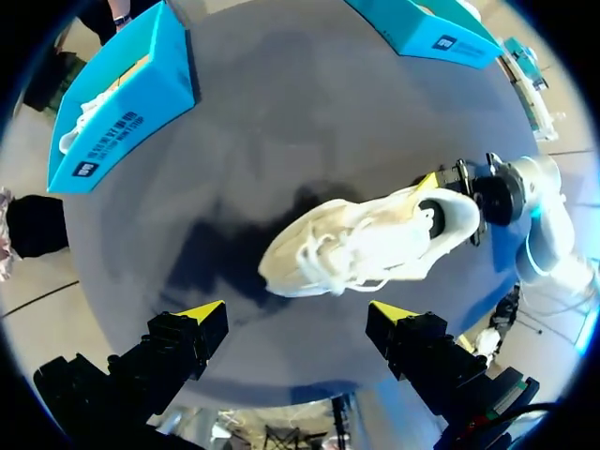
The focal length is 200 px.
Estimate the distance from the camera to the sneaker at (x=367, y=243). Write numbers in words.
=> eighteen centimetres
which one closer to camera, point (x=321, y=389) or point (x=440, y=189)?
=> point (x=440, y=189)
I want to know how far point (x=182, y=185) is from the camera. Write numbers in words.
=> twenty-seven centimetres
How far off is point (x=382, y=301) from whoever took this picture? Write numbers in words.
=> twenty-nine centimetres
